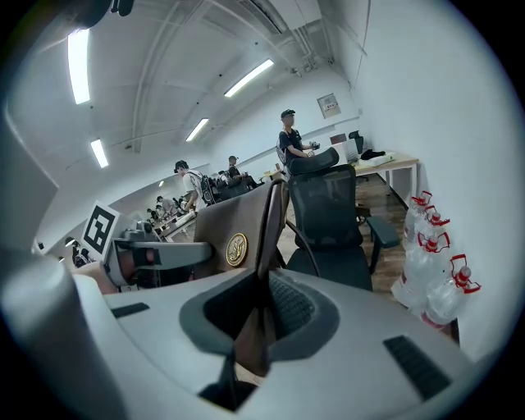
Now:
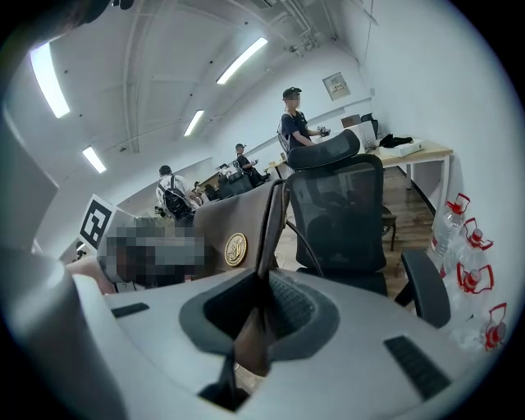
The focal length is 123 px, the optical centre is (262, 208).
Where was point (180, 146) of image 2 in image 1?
[180, 150]
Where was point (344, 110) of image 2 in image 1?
[335, 127]
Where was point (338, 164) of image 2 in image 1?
[324, 171]
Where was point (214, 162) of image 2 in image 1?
[211, 169]
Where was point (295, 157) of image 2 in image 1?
[291, 165]
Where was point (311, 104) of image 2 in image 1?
[306, 120]
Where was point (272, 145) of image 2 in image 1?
[266, 157]
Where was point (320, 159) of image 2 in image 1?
[310, 167]
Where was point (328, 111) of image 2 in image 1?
[320, 128]
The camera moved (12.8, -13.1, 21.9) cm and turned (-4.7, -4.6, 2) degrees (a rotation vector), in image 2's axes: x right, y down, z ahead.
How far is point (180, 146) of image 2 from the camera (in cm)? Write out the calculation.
Same point in image 1: (180, 150)
Lens distortion: too large to triangulate
Estimated depth ≈ 377.4 cm
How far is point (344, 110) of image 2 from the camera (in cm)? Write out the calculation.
Same point in image 1: (335, 127)
Lens distortion: too large to triangulate
Estimated depth ≈ 197.8 cm
